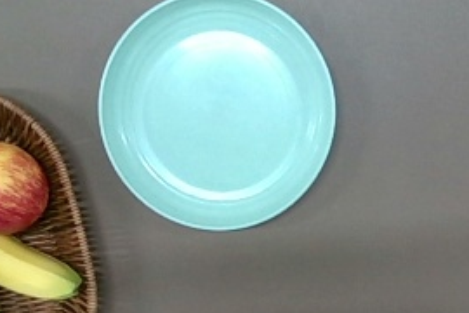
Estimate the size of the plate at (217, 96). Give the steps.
Real size: about 19.7 cm
Edge pixels: (132, 25), (301, 193)
Size in the image = sqrt((301 - 132)^2 + (193 - 25)^2) = 238 px
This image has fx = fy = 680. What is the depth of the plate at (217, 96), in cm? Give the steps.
Depth = focal length * real size / size in the image = 680 * 19.7 / 238 = 56.3 cm
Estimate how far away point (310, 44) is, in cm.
54.8
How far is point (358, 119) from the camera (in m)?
0.58
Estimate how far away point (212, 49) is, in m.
0.57
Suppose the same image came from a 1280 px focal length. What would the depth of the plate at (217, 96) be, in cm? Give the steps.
Depth = focal length * real size / size in the image = 1280 * 19.7 / 238 = 105.9 cm
